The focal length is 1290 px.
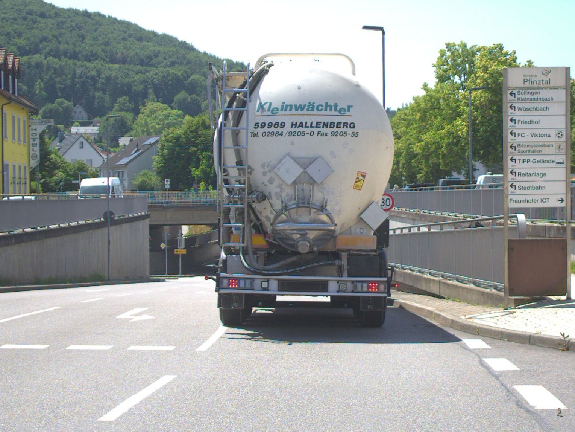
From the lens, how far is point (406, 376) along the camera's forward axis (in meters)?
12.4

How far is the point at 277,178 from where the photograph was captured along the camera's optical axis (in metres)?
17.1

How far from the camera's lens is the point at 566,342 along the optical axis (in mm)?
15164

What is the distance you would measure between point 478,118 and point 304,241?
38995mm

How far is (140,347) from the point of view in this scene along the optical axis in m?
15.7

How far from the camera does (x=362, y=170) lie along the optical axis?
1711cm

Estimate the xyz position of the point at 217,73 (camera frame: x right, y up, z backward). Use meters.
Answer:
(-0.92, 1.86, -16.99)

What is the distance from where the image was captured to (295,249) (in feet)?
57.6

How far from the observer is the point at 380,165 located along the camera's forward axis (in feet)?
56.5

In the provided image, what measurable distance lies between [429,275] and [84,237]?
2545 centimetres

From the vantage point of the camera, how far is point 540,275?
19.8 metres

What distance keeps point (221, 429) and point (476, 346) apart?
25.8ft

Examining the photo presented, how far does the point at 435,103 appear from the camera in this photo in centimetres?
6955

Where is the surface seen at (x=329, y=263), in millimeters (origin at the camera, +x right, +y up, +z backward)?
(574, -639, -17668)

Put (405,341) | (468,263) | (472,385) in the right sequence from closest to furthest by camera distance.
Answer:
(472,385) → (405,341) → (468,263)

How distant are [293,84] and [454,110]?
2106 inches

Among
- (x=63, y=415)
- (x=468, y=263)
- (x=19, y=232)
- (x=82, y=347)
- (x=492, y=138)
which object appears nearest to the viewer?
(x=63, y=415)

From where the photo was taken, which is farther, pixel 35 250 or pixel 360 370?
pixel 35 250

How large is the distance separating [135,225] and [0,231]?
34.1 meters

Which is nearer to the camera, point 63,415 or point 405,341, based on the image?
point 63,415

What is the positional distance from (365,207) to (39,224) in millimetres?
30520

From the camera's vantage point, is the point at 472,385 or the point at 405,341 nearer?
the point at 472,385

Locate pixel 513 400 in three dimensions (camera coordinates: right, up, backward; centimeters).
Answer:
(180, -146, -1026)
